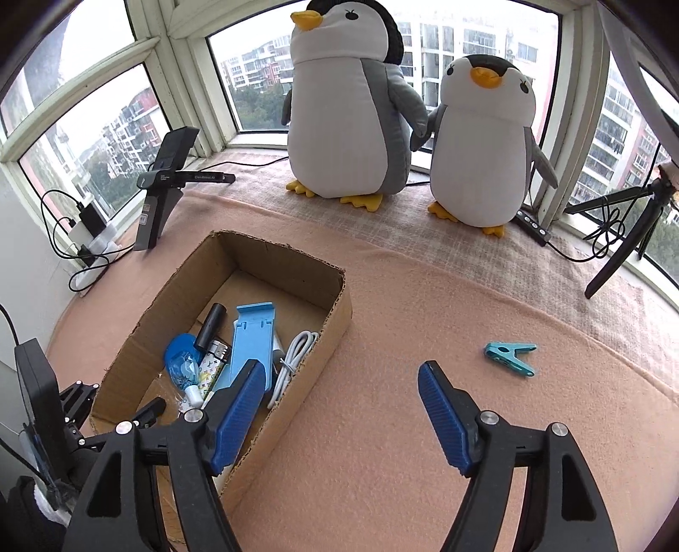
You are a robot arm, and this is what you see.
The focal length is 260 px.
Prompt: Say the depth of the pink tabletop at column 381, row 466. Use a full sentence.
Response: Looking through the camera, the pink tabletop at column 381, row 466 is about 0.172 m away.

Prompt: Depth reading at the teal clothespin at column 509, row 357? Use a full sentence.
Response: Looking through the camera, the teal clothespin at column 509, row 357 is about 0.190 m away.

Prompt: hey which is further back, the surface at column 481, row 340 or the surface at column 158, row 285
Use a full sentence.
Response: Of the surface at column 481, row 340 and the surface at column 158, row 285, the camera is farther from the surface at column 158, row 285.

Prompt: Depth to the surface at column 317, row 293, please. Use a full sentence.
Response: The distance between the lens and the surface at column 317, row 293 is 0.234 m.

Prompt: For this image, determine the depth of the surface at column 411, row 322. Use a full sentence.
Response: The surface at column 411, row 322 has a depth from the camera of 0.234 m.

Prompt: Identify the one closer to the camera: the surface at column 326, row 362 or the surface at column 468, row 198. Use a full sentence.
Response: Looking at the surface at column 326, row 362 and the surface at column 468, row 198, what sits nearer the lens is the surface at column 326, row 362.

